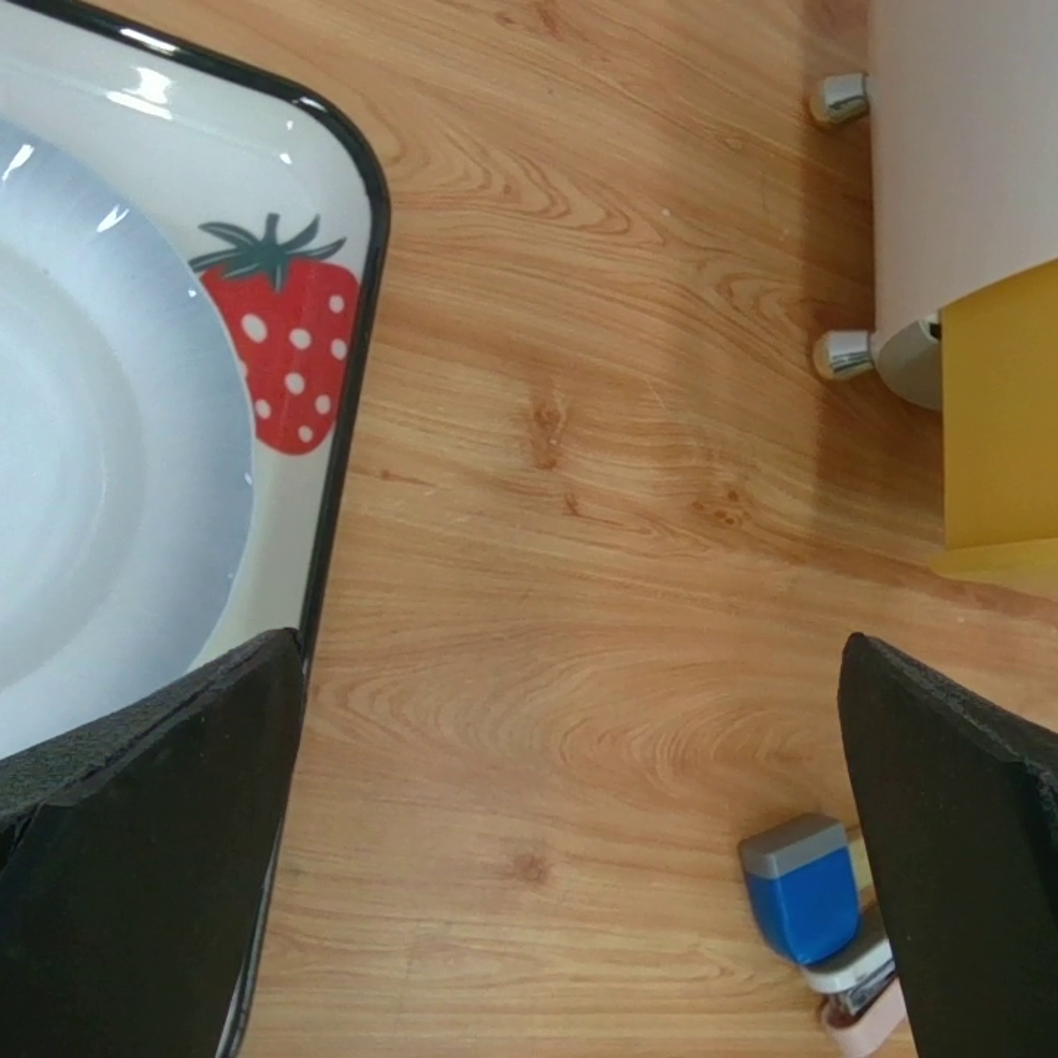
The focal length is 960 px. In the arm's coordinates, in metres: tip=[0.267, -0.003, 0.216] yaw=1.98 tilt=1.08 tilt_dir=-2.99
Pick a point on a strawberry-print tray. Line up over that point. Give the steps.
Strawberry-print tray: pixel (225, 149)
Spot straight below the gripper: (317, 670)
Error right in the picture ≈ -0.043 m
Error up in the picture ≈ 0.180 m
Picture right, in the arm's axes = (cos(yaw), sin(yaw)) = (cos(1.98), sin(1.98)) = (-0.398, 0.917)
Picture up, in the arm's axes = (-sin(yaw), cos(yaw)) = (-0.917, -0.398)
Move = error right × picture right + error up × picture up = -0.043 × (-0.398, 0.917) + 0.180 × (-0.917, -0.398) = (-0.148, -0.111) m
Target = tip + move = (0.267, -0.003) + (-0.148, -0.111) = (0.119, -0.114) m
Length of the move = √((-0.148)² + (-0.111)²) = 0.185 m
Already lined up (within 0.02 m)? 0.185 ≥ 0.02, so no
